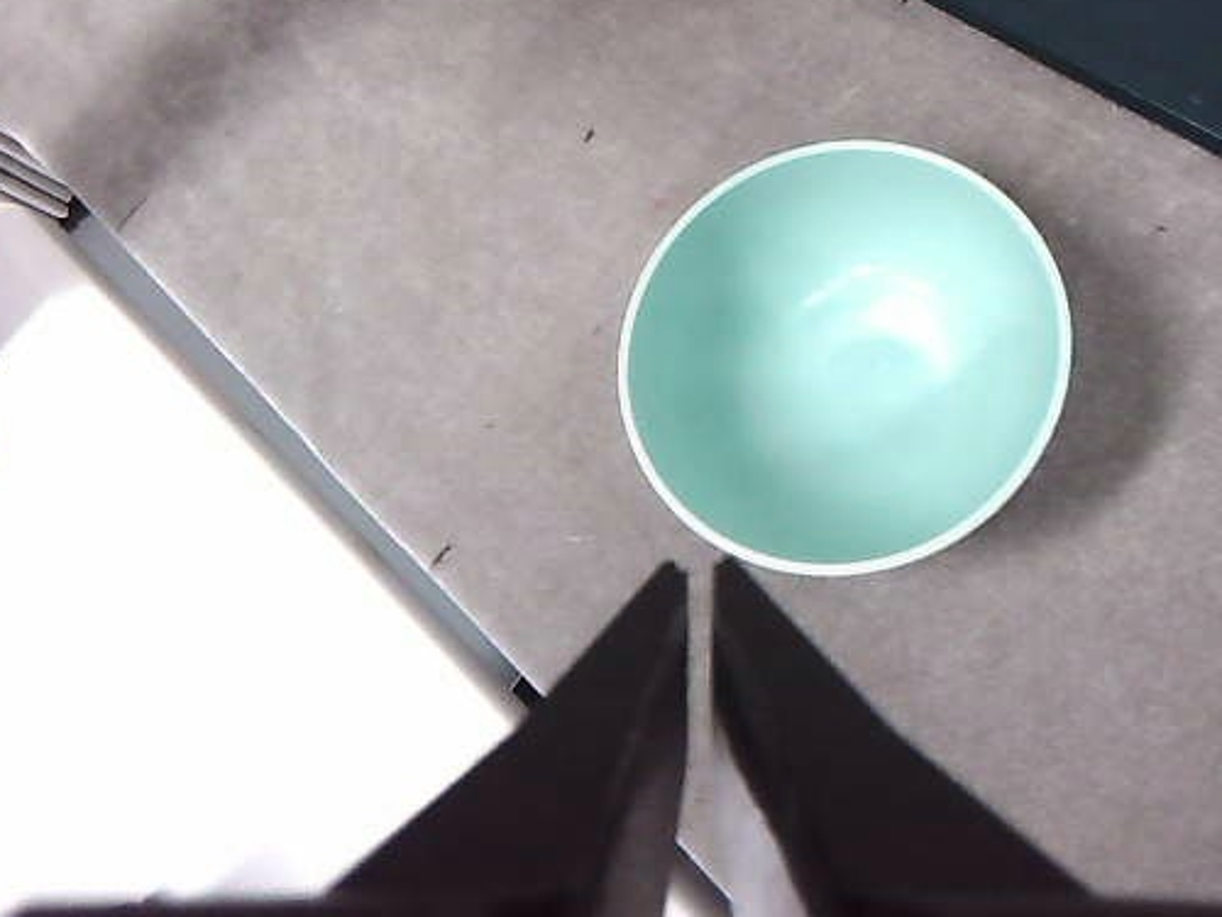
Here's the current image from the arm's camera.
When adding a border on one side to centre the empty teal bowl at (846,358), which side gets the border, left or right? right
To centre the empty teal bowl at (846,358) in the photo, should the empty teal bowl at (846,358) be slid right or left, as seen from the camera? left
